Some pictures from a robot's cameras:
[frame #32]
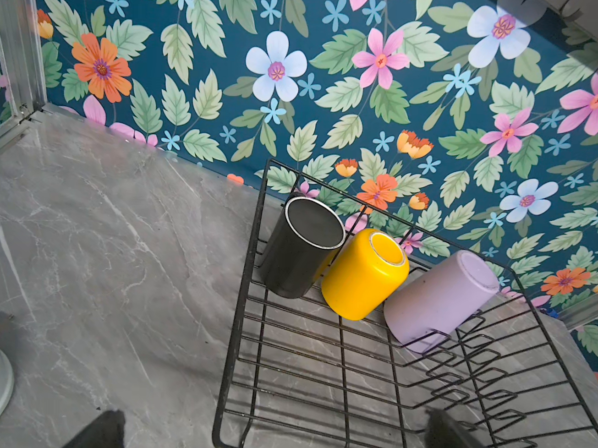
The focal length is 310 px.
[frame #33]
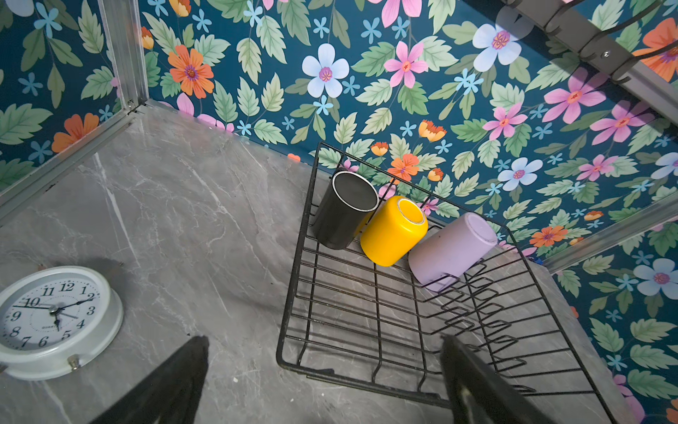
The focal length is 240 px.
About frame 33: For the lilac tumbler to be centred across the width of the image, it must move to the left.
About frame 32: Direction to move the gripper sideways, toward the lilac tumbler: right.
